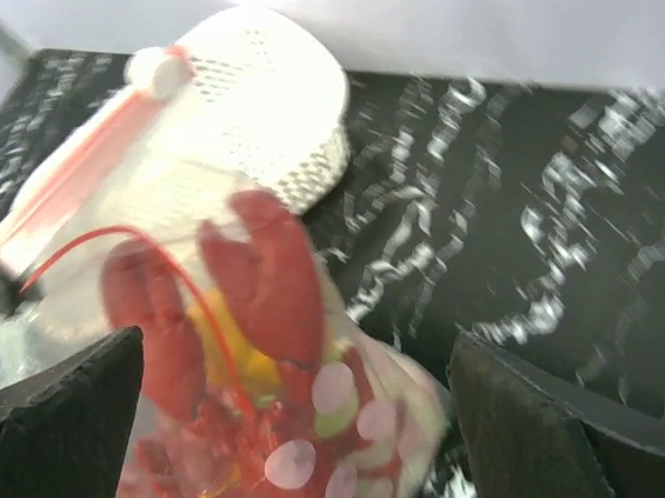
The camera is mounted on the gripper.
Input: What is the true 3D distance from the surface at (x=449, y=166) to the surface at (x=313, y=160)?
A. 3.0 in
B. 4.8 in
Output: B. 4.8 in
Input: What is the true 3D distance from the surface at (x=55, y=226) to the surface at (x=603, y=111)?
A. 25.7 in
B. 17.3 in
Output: B. 17.3 in
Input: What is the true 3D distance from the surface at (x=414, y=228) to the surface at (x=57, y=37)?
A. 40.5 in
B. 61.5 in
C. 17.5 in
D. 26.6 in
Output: D. 26.6 in
